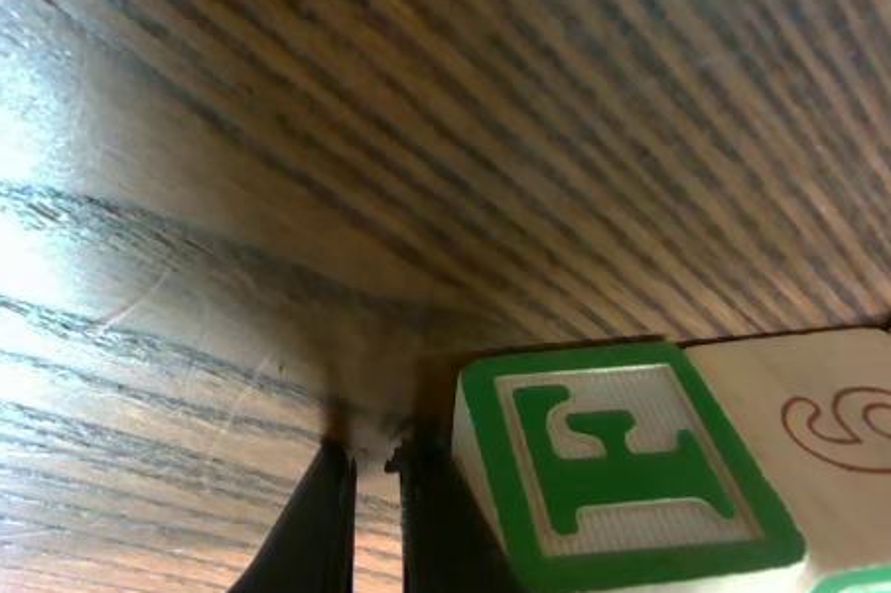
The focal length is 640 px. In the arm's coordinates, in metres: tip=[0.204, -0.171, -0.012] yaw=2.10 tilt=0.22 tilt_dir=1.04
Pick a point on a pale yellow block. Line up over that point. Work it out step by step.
Pale yellow block: at (890, 495)
Going straight down, the gripper lands at: (365, 466)
Gap right in the image ~ 0.055 m
Gap up in the image ~ 0.022 m, ignoring height (the point only appears below the landing spot because of the viewpoint)
Image right, in the arm's axes = (cos(yaw), sin(yaw)) = (cos(2.10), sin(2.10)) = (-0.505, 0.863)
Image up, in the arm's axes = (-sin(yaw), cos(yaw)) = (-0.863, -0.505)
Move = gap right * image right + gap up * image up = 0.055 * (-0.505, 0.863) + 0.022 * (-0.863, -0.505) = (-0.047, 0.036) m
New position = tip + move = (0.204, -0.171) + (-0.047, 0.036) = (0.157, -0.135) m
Length of the move = sqrt((-0.047)**2 + 0.036**2) = 0.059 m
Already lined up (within 0.02 m)? 0.059 >= 0.02, so no
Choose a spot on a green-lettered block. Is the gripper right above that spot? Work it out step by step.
Green-lettered block: at (627, 497)
Going straight down, the gripper lands at: (365, 466)
Gap right in the image ~ 0.027 m
Gap up in the image ~ 0.022 m, ignoring height (the point only appears below the landing spot because of the viewpoint)
Image right, in the arm's axes = (cos(yaw), sin(yaw)) = (cos(2.10), sin(2.10)) = (-0.505, 0.863)
Image up, in the arm's axes = (-sin(yaw), cos(yaw)) = (-0.863, -0.505)
Move = gap right * image right + gap up * image up = 0.027 * (-0.505, 0.863) + 0.022 * (-0.863, -0.505) = (-0.033, 0.012) m
New position = tip + move = (0.204, -0.171) + (-0.033, 0.012) = (0.171, -0.159) m
Length of the move = sqrt((-0.033)**2 + 0.012**2) = 0.035 m
Lined up (within 0.02 m)? 0.035 >= 0.02, so no
